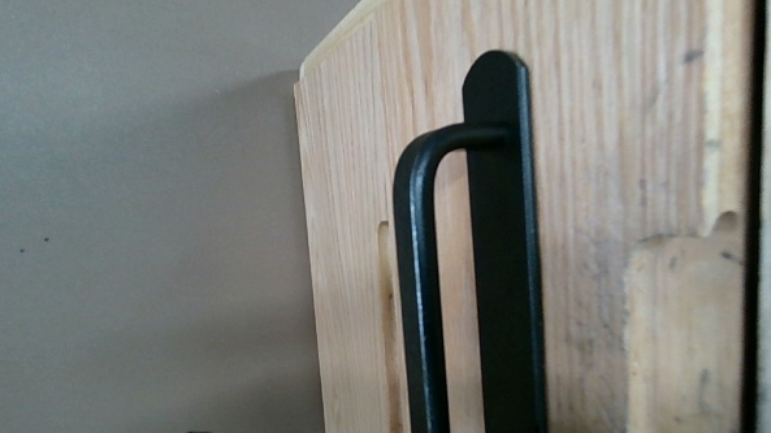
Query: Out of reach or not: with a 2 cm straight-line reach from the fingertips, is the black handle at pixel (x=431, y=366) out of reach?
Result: yes
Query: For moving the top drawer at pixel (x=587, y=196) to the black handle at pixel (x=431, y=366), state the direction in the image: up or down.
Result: down
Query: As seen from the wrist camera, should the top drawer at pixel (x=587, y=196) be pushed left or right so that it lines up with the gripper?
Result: left
